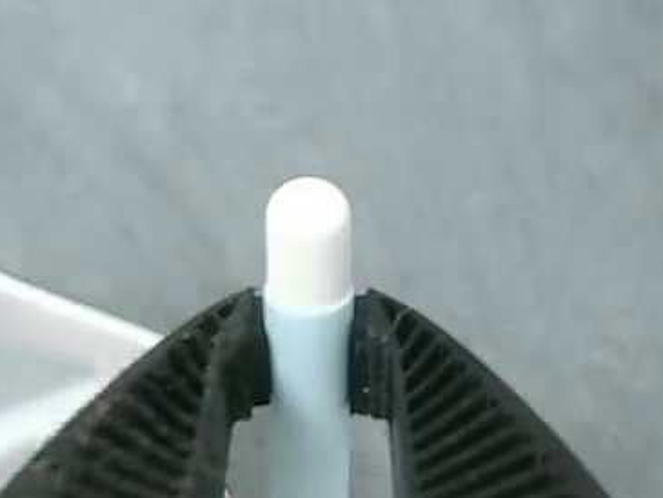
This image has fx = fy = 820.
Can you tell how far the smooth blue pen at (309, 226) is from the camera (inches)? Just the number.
4.9
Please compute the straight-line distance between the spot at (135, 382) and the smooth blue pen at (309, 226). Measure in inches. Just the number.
1.3
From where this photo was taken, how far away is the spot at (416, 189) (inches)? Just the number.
13.4
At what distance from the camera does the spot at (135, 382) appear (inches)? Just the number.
4.4
